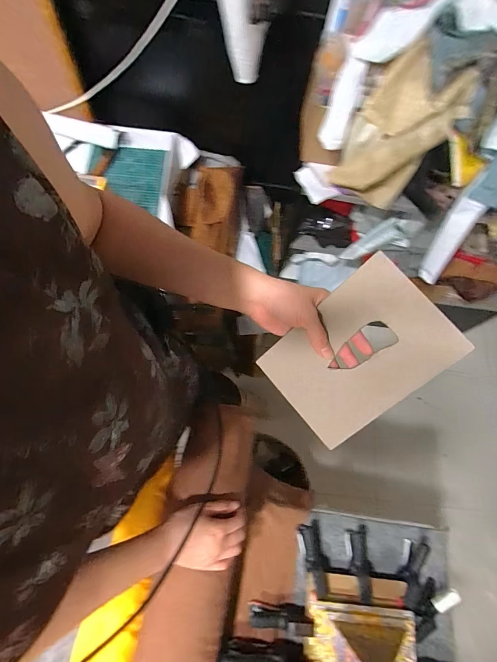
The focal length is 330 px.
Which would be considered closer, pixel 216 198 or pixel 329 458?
pixel 216 198

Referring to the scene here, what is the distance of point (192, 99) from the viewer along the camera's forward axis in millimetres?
1011

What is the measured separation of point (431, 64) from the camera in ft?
2.204

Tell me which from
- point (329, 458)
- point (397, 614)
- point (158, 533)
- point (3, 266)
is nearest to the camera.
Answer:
point (3, 266)

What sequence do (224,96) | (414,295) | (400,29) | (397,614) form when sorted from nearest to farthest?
(414,295), (397,614), (400,29), (224,96)

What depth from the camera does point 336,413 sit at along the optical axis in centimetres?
39.3

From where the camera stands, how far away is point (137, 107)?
1056 millimetres

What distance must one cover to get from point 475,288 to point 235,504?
1.135 m

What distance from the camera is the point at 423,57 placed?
0.672m

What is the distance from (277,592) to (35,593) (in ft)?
1.772

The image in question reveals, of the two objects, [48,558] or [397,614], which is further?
[397,614]

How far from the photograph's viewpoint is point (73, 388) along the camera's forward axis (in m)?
0.177

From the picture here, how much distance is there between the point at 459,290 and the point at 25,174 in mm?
1367

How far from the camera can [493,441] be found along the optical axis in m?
1.375

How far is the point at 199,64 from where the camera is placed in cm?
90.9

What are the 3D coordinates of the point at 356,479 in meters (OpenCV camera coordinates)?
(0.441, 0.605, 1.333)

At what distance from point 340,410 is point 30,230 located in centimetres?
35.1

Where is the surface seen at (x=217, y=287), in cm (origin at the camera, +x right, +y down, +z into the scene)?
(-3.6, -5.0, 37.7)

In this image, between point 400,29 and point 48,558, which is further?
point 400,29

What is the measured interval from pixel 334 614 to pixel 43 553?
54.8 centimetres

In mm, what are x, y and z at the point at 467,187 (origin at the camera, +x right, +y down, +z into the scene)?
(552, -363, 825)

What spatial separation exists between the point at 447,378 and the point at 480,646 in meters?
1.057

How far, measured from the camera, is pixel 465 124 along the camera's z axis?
739mm
